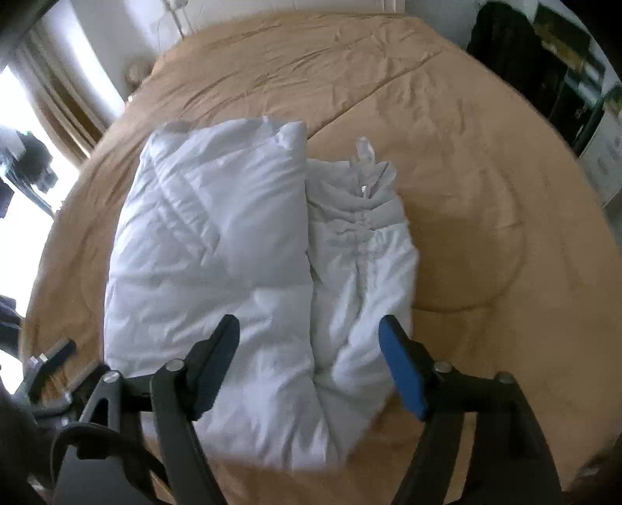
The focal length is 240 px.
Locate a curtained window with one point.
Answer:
(51, 113)

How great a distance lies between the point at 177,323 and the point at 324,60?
591 millimetres

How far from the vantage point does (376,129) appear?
0.307m

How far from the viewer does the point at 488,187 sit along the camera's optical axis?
245mm

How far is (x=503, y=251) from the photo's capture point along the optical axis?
21.6cm

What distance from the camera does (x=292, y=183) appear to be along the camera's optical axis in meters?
0.173

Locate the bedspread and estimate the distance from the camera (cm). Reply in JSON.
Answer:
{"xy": [485, 194], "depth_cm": 24.2}

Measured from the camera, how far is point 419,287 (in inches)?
8.50

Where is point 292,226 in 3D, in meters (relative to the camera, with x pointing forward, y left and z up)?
(0.167, 0.011, 0.019)

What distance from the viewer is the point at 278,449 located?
0.103 metres

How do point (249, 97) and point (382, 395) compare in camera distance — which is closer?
point (382, 395)

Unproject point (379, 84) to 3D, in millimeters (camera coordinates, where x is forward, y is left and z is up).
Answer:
(356, -136, 326)

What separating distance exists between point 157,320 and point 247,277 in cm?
7.7

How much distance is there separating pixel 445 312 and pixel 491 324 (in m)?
0.061

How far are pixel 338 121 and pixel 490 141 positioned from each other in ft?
0.849

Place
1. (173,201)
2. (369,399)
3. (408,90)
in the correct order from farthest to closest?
(408,90), (173,201), (369,399)

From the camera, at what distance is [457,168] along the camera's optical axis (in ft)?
0.844

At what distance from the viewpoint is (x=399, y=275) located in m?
0.155

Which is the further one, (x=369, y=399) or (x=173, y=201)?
(x=173, y=201)
